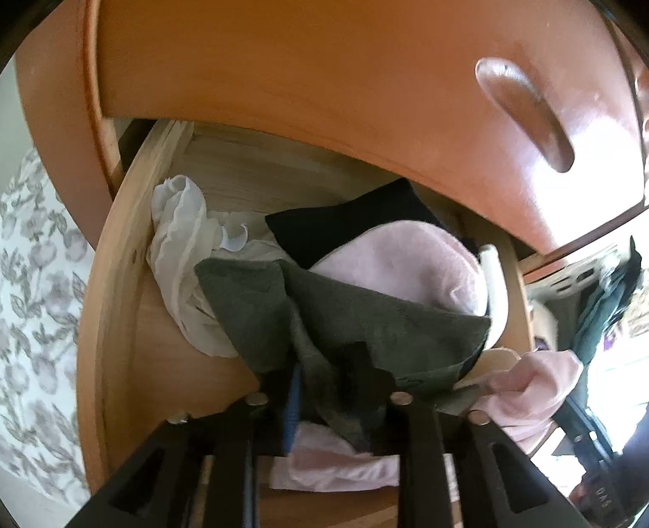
distance the point at (208, 395) to the point at (290, 493) (cm): 8.5
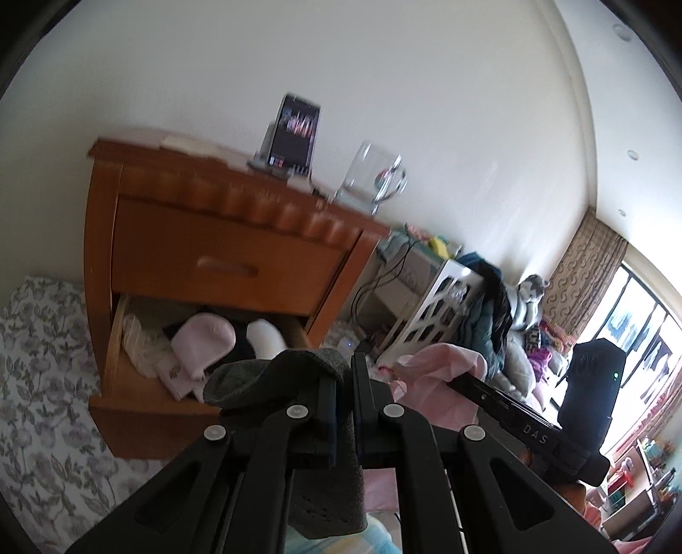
distance the point at (226, 198) to the point at (185, 218) (cm): 5.8
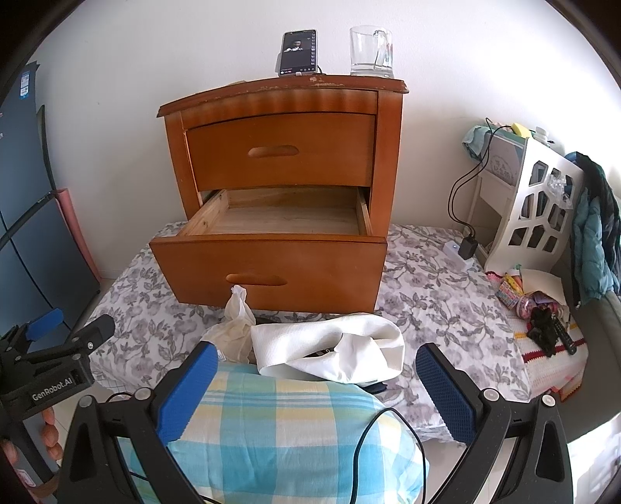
distance the point at (286, 285) to the point at (148, 344) (cm): 40.9
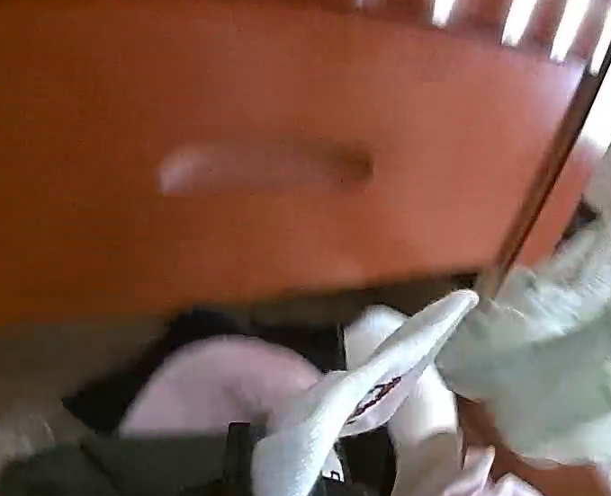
distance the point at (222, 197) to the point at (5, 258) (cm): 8.2
